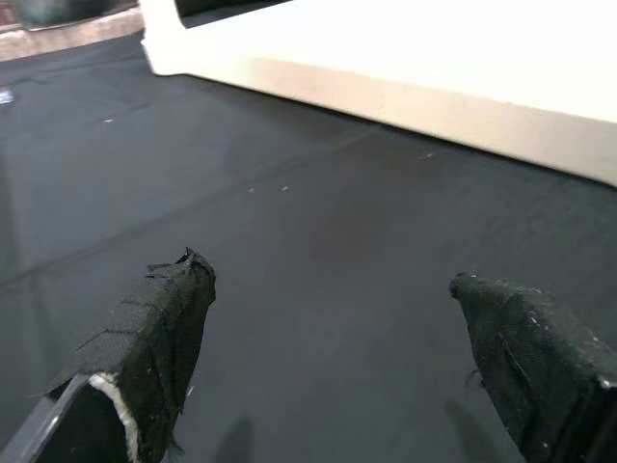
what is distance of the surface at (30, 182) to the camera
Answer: 272 millimeters.
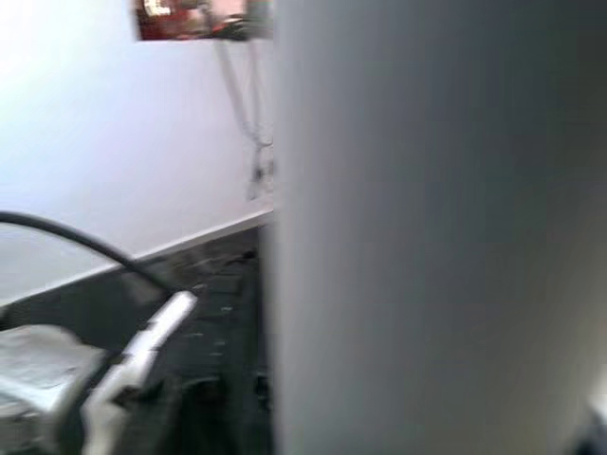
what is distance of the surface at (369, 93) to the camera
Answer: 51 millimeters.
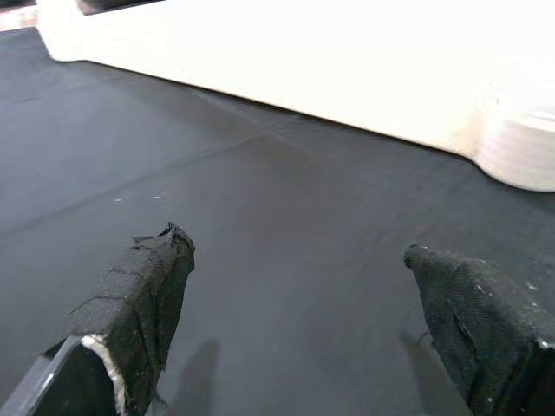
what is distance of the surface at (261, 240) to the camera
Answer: 204 millimeters.
